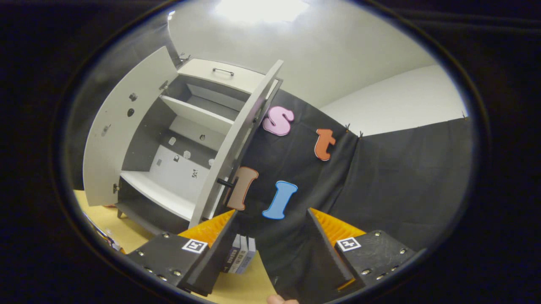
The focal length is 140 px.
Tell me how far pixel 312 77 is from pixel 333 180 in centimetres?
172.7

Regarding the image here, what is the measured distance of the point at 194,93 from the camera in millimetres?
663

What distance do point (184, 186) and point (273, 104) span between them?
82.1cm

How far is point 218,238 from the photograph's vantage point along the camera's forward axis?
8.4 centimetres

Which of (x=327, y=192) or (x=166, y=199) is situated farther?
(x=327, y=192)

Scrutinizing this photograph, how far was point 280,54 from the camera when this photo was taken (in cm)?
137.1

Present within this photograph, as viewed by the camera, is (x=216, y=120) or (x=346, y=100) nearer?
(x=216, y=120)

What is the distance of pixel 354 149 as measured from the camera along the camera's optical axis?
3.496 ft

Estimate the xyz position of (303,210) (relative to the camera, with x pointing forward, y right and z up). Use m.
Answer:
(0.898, 0.237, -0.463)

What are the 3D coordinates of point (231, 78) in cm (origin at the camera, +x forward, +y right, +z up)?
(50.3, -17.4, 38.9)

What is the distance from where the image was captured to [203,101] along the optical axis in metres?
0.699

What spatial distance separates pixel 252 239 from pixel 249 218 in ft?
0.786

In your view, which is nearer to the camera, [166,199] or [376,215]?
[166,199]

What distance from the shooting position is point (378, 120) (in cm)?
103.9

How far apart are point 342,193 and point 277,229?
1.932 feet

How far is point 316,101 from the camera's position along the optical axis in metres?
2.226

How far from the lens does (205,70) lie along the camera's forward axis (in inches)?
18.78

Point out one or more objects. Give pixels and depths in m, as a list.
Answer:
- cabinet (177, 139): 0.609 m
